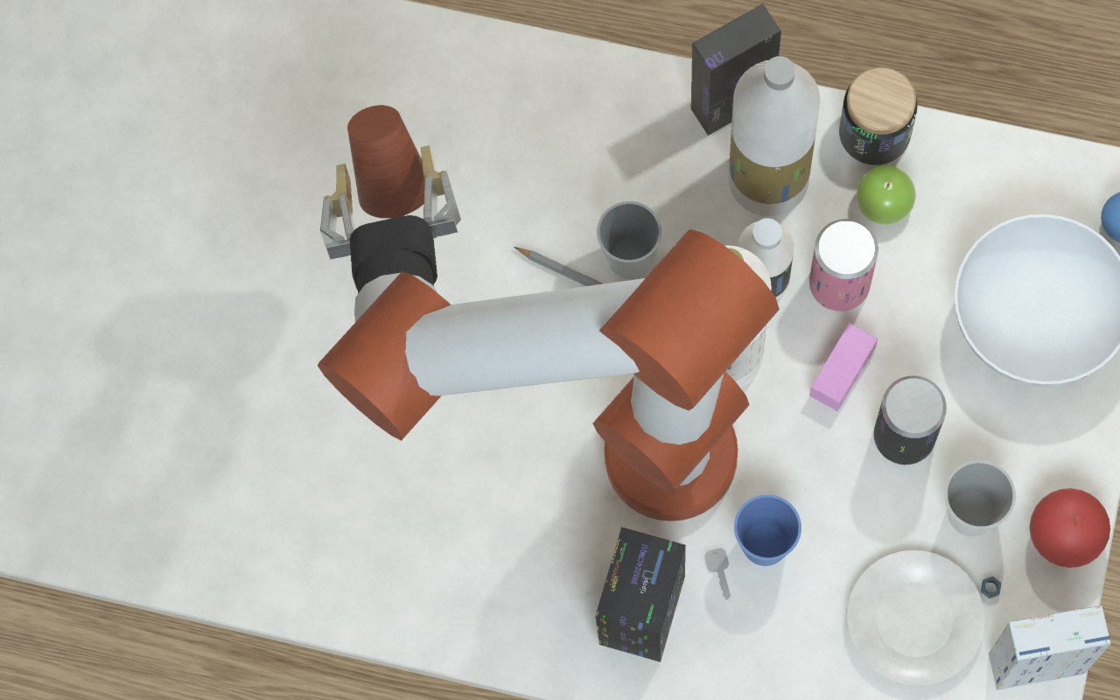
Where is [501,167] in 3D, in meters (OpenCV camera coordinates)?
(-0.064, -0.201, 2.997)

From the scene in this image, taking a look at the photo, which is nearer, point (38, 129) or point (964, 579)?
point (964, 579)

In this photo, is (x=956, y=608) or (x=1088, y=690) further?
(x=1088, y=690)

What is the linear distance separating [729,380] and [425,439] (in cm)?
38.9

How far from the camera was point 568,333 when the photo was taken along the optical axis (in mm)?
2391

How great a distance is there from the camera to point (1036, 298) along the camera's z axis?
2.93 meters

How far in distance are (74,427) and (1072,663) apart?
1081mm

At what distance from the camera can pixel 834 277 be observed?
282.7 cm

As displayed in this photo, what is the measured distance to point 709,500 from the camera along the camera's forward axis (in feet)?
9.34

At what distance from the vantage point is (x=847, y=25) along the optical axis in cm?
394.4

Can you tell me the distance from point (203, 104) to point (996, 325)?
90.6 cm

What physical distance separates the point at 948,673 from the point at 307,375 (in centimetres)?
75.0

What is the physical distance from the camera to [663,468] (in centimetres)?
267.2

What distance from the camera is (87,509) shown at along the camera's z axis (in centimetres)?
290.5

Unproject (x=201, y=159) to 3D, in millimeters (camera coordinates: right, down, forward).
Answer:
(-397, -211, 3013)

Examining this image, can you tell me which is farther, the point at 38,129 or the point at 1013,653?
the point at 38,129

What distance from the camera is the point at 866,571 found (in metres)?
2.84
